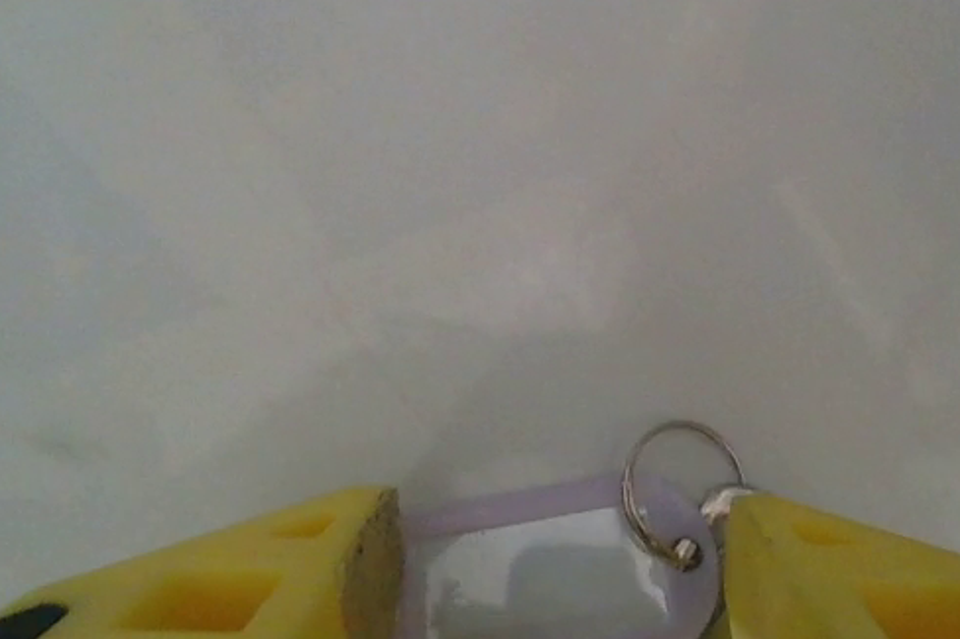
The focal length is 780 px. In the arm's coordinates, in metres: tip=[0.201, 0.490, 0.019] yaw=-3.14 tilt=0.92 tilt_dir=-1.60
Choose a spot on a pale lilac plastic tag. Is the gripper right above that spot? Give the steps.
Pale lilac plastic tag: at (532, 588)
Spot straight below the gripper: (561, 535)
Error right in the picture ≈ -0.003 m
Error up in the picture ≈ -0.006 m
Picture right, in the arm's axes = (cos(yaw), sin(yaw)) = (cos(-3.14), sin(-3.14)) = (-1.000, -0.002)
Picture up, in the arm's axes = (-sin(yaw), cos(yaw)) = (0.002, -1.000)
Move = error right · picture right + error up · picture up = -0.003 · (-1.000, -0.002) + (-0.006) · (0.002, -1.000) = (0.003, 0.006) m
Goal = tip + move = (0.201, 0.490) + (0.003, 0.006) = (0.204, 0.496) m
Length of the move = √(0.003² + 0.006²) = 0.007 m
Lined up (within 0.02 m)? 0.007 < 0.02, so yes
